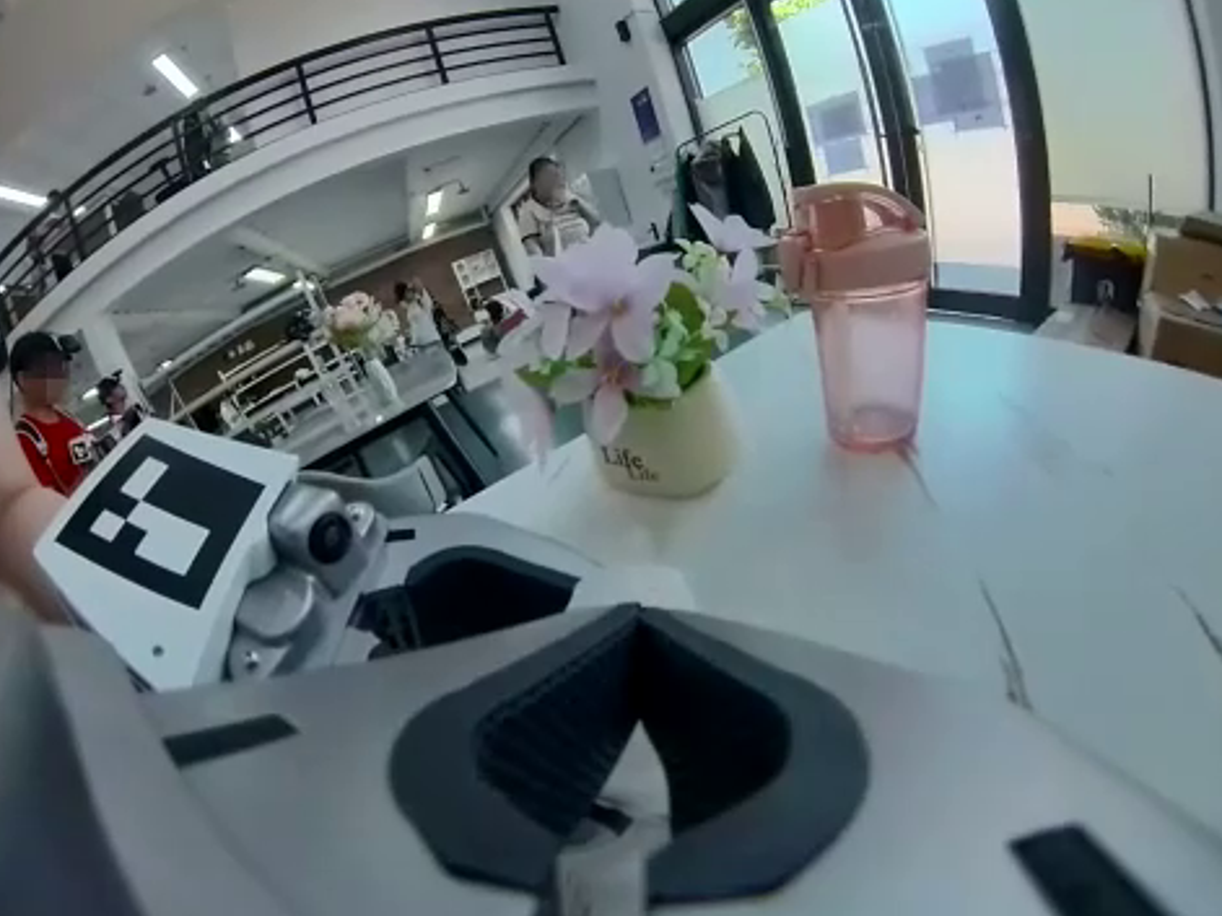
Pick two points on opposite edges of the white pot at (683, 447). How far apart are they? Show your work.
Physical size ≈ 11.5 cm
Opposite edges: (602, 478), (732, 420)
Apparent size = √((732 - 602)² + (478 - 420)²) = 142 px
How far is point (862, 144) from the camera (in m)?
2.061
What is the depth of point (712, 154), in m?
2.618
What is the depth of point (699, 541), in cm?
25.0
